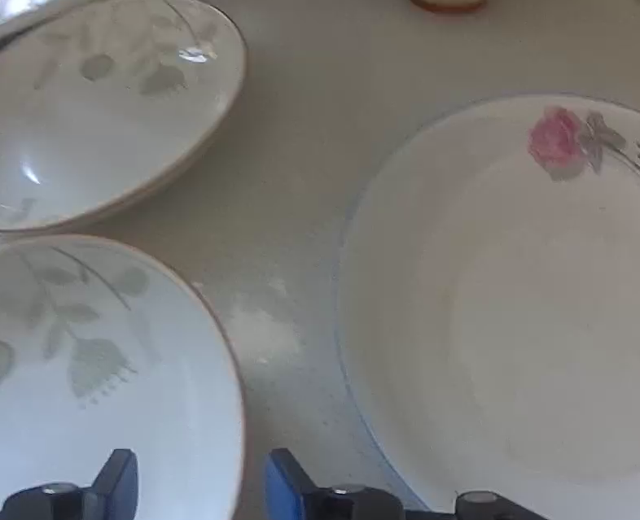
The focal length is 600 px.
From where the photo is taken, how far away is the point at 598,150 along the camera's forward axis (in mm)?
256

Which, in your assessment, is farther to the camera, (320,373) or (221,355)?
(320,373)

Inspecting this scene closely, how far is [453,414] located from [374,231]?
75mm

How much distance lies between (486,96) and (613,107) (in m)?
0.078

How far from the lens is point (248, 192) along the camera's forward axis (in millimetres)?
285

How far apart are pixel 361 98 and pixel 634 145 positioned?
144mm

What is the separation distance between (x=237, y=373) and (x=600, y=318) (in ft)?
0.488

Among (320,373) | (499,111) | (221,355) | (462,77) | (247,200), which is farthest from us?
(462,77)

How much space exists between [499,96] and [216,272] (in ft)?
0.584

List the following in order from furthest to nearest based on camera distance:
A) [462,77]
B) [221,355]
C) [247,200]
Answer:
[462,77]
[247,200]
[221,355]

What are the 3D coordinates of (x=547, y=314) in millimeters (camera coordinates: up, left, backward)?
(-20, -93, -231)

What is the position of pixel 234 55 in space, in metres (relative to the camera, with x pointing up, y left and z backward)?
(0.106, 0.040, -0.295)

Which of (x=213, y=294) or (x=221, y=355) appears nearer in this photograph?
(x=221, y=355)

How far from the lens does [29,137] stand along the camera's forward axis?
0.327m

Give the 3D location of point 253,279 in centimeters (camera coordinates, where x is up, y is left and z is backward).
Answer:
(-0.8, 2.9, -25.8)

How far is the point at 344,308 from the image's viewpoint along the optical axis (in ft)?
0.694

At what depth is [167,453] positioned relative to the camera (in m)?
0.210

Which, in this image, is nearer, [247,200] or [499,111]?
[499,111]

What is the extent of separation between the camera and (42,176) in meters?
0.306

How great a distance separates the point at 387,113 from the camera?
1.004ft

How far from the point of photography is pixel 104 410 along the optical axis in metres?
0.226

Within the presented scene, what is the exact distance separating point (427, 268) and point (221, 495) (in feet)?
0.390

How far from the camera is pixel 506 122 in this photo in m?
0.257
